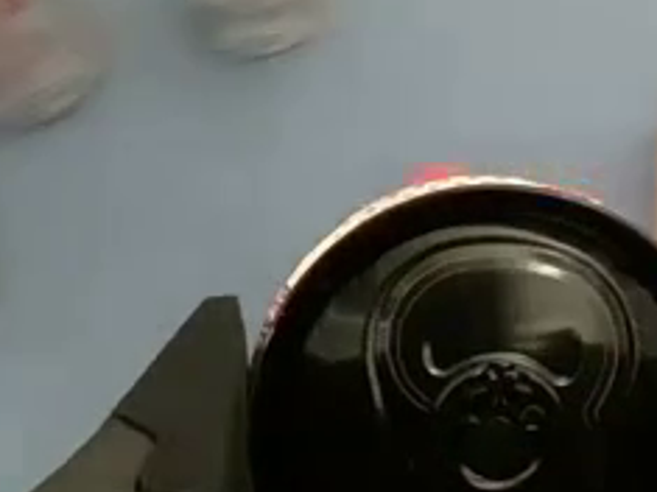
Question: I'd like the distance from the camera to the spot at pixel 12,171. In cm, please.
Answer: roughly 40.4cm

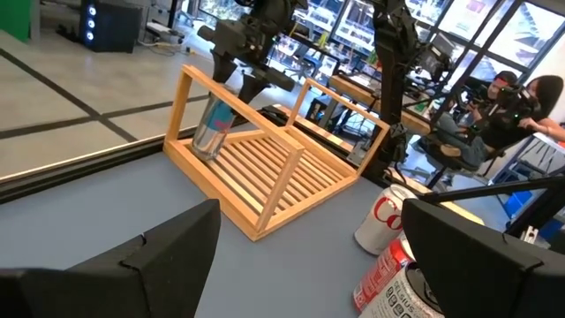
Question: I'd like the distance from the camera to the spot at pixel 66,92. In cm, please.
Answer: roughly 206.5cm

